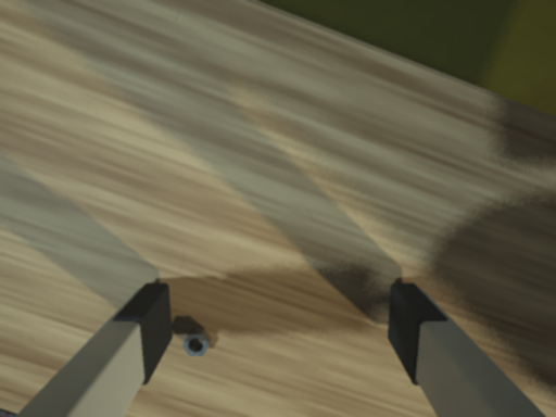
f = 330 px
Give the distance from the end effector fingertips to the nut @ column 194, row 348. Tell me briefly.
Straight-line range from the fingertips to the nut @ column 194, row 348: 0.039 m.
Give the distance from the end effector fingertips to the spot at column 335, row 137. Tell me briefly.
Straight-line range from the fingertips to the spot at column 335, row 137: 0.072 m.
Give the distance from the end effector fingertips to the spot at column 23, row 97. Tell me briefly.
Straight-line range from the fingertips to the spot at column 23, row 97: 0.126 m.
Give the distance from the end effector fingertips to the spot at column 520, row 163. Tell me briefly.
Straight-line range from the fingertips to the spot at column 520, row 163: 0.109 m.
